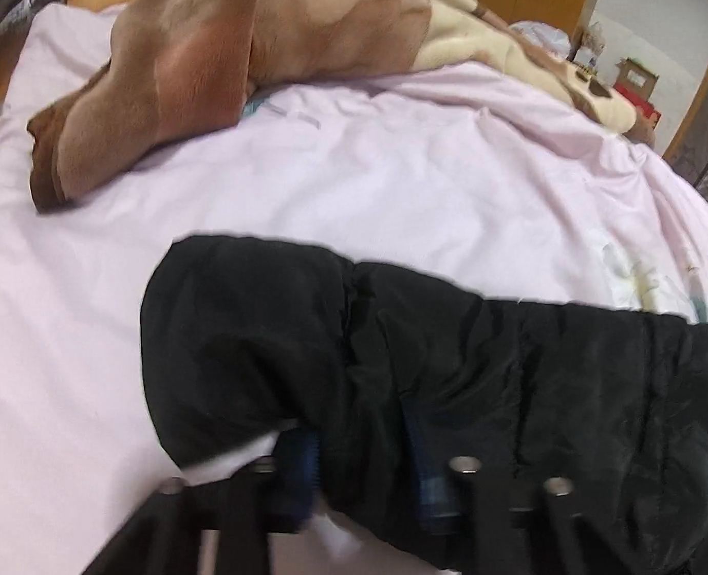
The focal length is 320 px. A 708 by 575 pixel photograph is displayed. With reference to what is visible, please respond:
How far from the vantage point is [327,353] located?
0.389 feet

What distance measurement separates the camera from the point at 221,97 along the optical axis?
0.24 m

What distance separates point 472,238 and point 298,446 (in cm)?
17.1

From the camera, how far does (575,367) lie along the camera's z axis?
0.433 ft

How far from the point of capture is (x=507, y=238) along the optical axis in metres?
0.20

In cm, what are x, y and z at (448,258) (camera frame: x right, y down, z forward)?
(5.8, -1.8, 19.0)

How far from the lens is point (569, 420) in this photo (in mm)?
117

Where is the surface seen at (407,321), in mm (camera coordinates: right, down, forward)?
(24, 15, 137)

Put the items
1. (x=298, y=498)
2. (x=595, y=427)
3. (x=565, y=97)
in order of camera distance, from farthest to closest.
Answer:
(x=565, y=97) > (x=595, y=427) > (x=298, y=498)

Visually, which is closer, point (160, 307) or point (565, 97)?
point (160, 307)

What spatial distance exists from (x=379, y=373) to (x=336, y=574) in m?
0.09

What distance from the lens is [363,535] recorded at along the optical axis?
0.10 metres

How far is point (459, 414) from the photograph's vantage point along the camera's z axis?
0.12 m

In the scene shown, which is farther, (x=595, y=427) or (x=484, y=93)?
(x=484, y=93)

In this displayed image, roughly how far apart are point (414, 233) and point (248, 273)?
0.369 feet

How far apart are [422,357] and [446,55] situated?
437mm

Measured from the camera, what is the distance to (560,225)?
0.706 ft

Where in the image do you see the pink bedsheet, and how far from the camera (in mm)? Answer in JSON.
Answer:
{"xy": [369, 179], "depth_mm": 237}
